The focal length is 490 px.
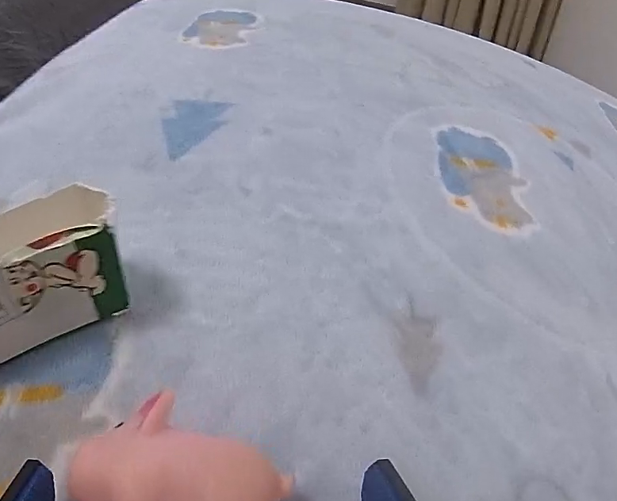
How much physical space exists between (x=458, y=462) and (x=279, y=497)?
62mm

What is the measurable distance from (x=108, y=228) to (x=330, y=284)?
0.259ft

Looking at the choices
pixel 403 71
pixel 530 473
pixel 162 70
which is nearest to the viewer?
pixel 530 473

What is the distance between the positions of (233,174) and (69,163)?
0.076 m

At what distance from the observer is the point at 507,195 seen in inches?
9.13

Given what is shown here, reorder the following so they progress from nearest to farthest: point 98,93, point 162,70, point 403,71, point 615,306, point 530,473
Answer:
1. point 530,473
2. point 615,306
3. point 98,93
4. point 162,70
5. point 403,71

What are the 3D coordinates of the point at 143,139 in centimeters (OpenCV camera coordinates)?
(-7.5, -5.5, 22.0)

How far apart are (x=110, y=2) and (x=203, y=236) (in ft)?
2.206

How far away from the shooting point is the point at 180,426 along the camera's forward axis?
0.417 ft

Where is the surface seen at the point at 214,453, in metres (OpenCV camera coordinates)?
(-0.019, 0.043, 0.095)

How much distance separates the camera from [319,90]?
27.3 cm

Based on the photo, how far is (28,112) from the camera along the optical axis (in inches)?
9.10

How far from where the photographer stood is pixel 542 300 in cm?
18.6

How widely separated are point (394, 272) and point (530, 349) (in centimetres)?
6.0

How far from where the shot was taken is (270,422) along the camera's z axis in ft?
0.434

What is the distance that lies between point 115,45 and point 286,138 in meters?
0.161

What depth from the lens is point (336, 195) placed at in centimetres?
20.7

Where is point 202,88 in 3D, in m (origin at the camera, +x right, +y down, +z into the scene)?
(-0.055, -0.093, 0.260)

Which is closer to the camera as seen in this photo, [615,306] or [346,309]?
[346,309]

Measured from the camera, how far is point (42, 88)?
251mm

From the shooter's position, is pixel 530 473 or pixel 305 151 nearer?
pixel 530 473

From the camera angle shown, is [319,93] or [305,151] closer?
[305,151]

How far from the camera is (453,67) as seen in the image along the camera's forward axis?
1.111ft
